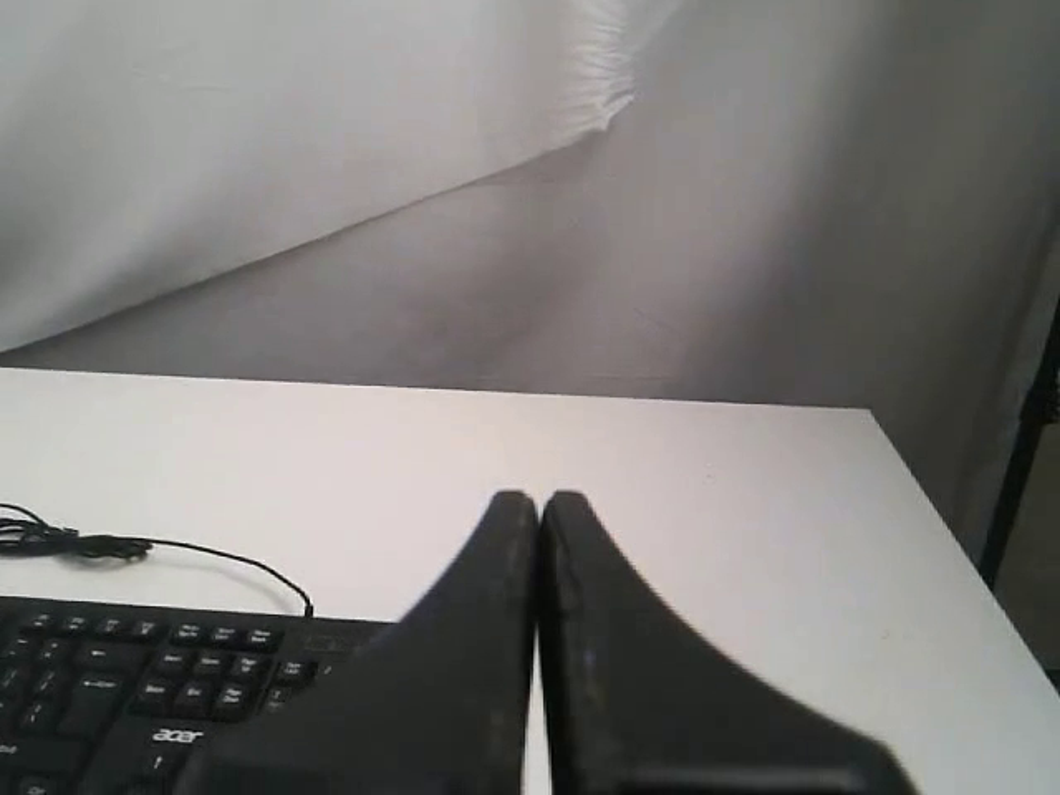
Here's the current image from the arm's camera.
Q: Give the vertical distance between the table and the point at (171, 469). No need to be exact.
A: 0 millimetres
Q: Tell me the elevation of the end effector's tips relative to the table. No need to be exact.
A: 272 millimetres
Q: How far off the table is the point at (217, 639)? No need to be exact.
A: 24 millimetres
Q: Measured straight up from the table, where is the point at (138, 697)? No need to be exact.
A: 22 millimetres
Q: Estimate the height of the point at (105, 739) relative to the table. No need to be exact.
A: 20 millimetres
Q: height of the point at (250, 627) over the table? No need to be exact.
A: 22 millimetres
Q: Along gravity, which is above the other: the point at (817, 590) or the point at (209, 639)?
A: the point at (209, 639)
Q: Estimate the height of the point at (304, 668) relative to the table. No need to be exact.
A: 22 millimetres
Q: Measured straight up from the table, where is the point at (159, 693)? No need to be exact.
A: 23 millimetres
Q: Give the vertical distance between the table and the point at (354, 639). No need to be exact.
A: 22 millimetres
